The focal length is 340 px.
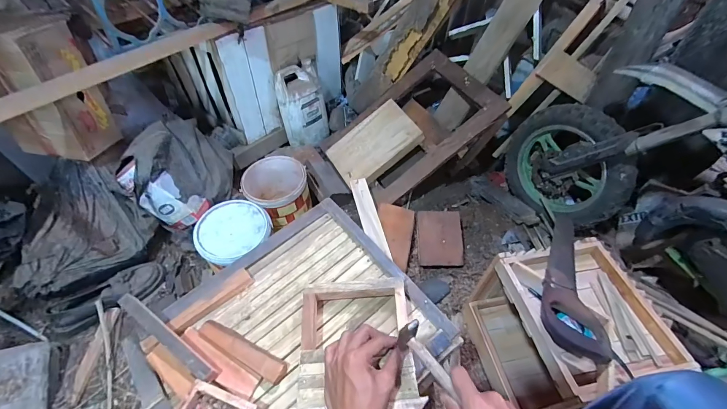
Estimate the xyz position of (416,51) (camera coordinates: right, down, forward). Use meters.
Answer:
(0.191, -0.550, 1.204)

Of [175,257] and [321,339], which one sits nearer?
[321,339]

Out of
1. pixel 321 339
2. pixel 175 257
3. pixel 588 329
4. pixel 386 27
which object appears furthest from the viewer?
pixel 386 27

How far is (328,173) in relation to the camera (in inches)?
42.91

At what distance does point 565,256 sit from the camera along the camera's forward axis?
0.684 m

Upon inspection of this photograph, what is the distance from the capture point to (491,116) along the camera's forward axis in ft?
3.336

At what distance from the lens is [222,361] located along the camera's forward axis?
488 mm

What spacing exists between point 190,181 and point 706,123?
1.233m

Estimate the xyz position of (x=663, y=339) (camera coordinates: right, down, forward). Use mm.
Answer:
(534, 241, 597)

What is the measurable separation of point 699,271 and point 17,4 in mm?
1949

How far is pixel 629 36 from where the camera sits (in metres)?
0.895

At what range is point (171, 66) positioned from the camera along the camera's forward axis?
1.286 metres

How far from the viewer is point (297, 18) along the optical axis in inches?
45.26

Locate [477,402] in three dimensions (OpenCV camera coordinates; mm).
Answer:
(115, 198, 336)

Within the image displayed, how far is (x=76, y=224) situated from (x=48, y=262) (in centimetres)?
11.6

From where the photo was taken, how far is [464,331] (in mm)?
862

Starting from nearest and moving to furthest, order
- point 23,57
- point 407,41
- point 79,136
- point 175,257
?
1. point 23,57
2. point 79,136
3. point 175,257
4. point 407,41

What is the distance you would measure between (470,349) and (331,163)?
2.370 feet

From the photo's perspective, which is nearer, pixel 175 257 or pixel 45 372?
pixel 45 372

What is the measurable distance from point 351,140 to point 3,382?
1053 millimetres

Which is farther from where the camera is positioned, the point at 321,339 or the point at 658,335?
the point at 658,335

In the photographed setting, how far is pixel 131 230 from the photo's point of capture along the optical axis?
96.9 centimetres

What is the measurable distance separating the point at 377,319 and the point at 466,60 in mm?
979
